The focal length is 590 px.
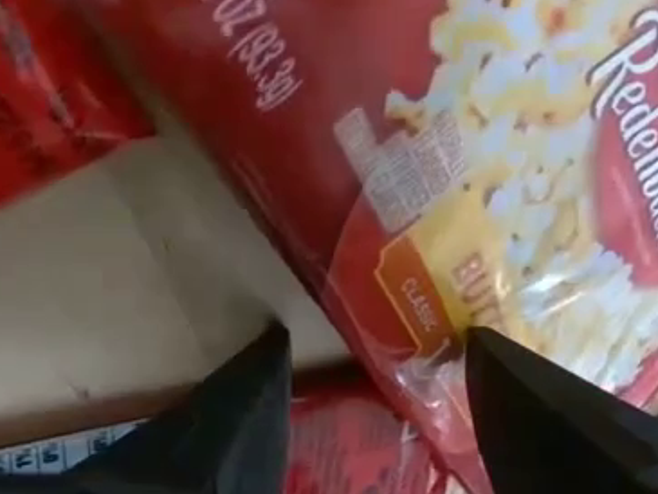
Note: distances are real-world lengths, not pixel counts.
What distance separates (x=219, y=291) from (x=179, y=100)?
3.8 centimetres

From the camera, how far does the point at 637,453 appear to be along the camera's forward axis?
62 millimetres

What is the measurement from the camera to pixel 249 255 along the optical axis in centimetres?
9.8

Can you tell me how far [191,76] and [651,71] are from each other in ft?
0.250

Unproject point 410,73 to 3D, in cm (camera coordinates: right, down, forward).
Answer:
(1.1, -2.3, 7.9)

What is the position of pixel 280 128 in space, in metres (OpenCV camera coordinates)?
(-0.006, -0.015, 0.076)

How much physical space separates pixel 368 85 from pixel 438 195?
0.023 metres

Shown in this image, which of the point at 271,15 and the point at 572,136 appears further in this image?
the point at 572,136

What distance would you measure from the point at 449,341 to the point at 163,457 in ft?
0.205

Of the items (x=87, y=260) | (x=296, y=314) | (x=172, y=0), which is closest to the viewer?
(x=172, y=0)

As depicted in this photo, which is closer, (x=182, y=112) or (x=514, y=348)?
(x=182, y=112)

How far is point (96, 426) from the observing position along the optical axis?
0.326 feet

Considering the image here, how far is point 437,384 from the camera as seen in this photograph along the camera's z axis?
11.3cm

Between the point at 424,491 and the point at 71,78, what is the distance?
11.7 centimetres

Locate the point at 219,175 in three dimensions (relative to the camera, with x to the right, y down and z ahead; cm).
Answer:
(-1.6, -1.1, 8.8)

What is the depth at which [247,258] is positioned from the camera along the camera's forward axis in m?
0.098

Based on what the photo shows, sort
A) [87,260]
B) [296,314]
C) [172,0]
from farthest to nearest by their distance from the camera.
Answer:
[296,314]
[87,260]
[172,0]

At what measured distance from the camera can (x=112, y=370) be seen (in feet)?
0.320

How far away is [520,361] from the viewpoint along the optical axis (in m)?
0.089

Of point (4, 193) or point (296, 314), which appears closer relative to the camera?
point (4, 193)

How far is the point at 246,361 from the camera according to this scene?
0.088 m

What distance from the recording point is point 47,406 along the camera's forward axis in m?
0.093

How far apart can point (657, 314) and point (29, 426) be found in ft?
0.425
